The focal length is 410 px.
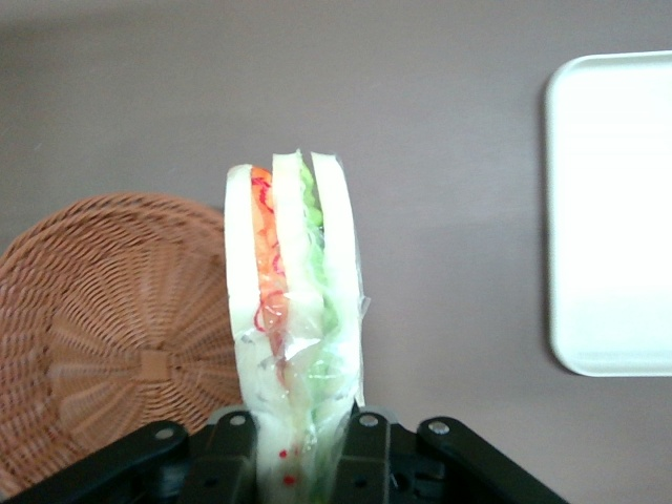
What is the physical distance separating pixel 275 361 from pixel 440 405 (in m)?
0.28

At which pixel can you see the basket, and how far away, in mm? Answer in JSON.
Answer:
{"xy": [116, 347], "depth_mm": 359}

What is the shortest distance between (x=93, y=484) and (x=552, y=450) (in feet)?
1.22

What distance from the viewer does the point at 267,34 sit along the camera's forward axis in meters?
0.36

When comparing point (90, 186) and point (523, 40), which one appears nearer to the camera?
point (523, 40)

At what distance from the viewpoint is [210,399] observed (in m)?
0.35

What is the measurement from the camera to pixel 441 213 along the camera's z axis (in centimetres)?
35.4

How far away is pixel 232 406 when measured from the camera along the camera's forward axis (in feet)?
0.41

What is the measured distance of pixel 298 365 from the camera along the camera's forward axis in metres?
0.12

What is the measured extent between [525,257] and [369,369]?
16.6 cm

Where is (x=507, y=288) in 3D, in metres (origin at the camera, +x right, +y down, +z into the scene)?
(0.146, 0.026, 0.350)

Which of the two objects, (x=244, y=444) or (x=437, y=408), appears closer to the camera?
(x=244, y=444)

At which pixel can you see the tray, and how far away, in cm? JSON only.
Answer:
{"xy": [614, 210], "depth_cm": 34.0}

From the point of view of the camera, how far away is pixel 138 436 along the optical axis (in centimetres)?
10.7

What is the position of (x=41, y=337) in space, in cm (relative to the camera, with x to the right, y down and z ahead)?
(-26.8, 7.2, 36.4)

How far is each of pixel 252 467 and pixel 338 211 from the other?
77mm

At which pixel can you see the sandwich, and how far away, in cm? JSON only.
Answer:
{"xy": [292, 336], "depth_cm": 11.9}

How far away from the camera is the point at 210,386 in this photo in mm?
354

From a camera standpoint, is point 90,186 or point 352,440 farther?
point 90,186

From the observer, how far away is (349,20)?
35.7 centimetres
